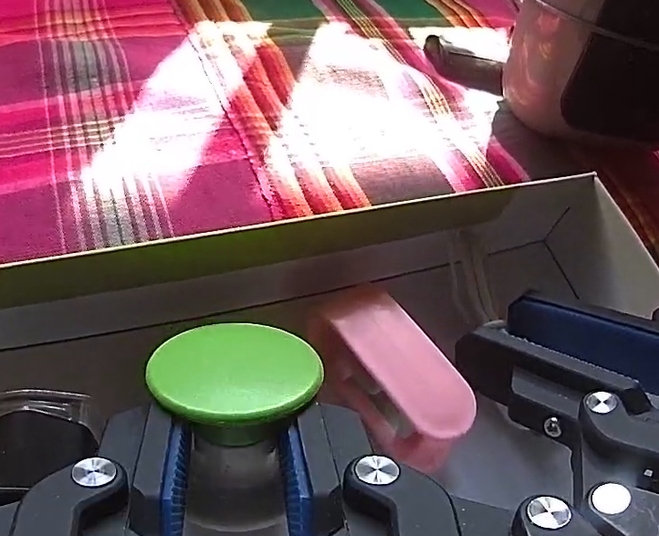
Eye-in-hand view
farther from lens, the spot at pixel column 215, row 433 or the spot at pixel column 243, row 36	spot at pixel column 243, row 36
distant one of the spot at pixel column 459, row 210, the spot at pixel column 336, row 514	spot at pixel column 459, row 210
distance from camera to the spot at pixel column 424, row 158 (cm)	20.5
the spot at pixel column 109, row 151 depth (from camera) (cm)	16.8
the spot at pixel column 252, row 486 depth (cm)	9.9
